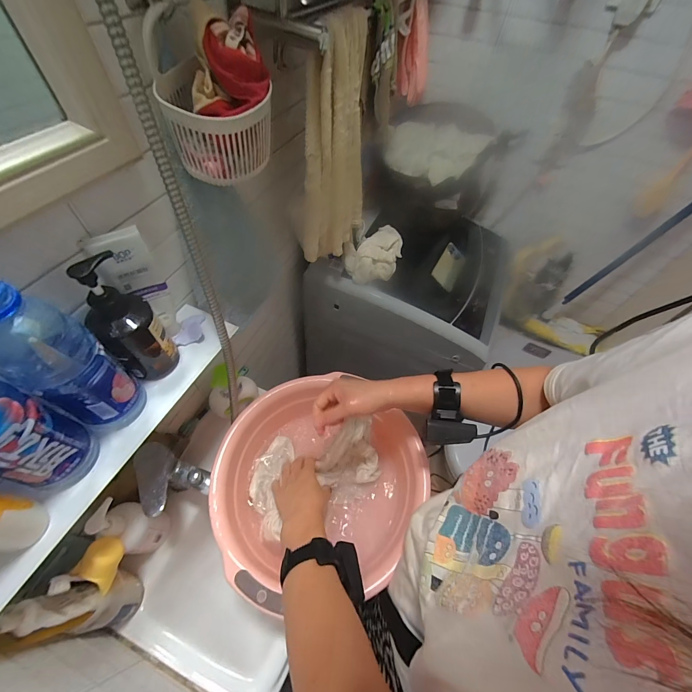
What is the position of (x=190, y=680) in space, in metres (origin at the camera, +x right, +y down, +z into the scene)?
(-0.223, 0.480, 0.444)

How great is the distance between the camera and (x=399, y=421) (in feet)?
1.95

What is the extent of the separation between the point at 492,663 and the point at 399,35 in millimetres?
902

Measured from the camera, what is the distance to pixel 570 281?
3.255 feet

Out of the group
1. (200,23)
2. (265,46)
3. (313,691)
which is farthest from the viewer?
(265,46)

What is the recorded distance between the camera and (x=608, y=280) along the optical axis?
992mm

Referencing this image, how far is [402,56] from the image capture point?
2.111 ft

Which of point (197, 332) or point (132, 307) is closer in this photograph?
point (132, 307)

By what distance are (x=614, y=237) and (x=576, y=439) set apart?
2.999ft

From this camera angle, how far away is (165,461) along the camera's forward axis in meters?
0.47

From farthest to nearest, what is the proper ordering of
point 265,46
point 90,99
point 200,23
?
point 265,46 → point 200,23 → point 90,99

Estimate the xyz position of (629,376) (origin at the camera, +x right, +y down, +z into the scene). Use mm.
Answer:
(227, 24, 248)

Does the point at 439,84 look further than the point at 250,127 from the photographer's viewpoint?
Yes

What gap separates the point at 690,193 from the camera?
0.75 metres

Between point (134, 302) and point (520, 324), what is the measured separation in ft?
3.71

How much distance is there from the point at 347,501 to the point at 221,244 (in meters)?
0.49

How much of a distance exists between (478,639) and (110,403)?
40.2 centimetres

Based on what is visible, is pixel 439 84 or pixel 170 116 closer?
pixel 170 116

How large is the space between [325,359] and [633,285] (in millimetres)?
1004

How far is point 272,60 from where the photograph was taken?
1.441 feet

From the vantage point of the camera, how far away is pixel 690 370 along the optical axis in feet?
0.69

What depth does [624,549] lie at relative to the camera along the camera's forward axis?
0.18m

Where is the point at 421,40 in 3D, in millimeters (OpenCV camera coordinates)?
(162, -654, 662)
